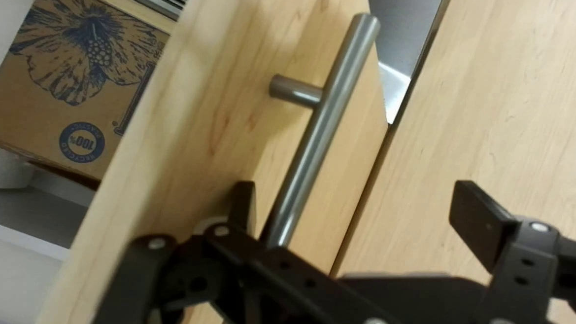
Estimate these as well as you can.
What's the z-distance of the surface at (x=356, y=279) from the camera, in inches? 3.8 inches
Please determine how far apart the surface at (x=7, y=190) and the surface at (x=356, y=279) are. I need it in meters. 0.650 meters
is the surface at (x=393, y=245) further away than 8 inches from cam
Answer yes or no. yes
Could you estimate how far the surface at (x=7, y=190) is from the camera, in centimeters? 56.2 centimeters
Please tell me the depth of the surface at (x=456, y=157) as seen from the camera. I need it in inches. 19.0 inches
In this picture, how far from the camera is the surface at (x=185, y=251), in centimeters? 11.2 centimeters
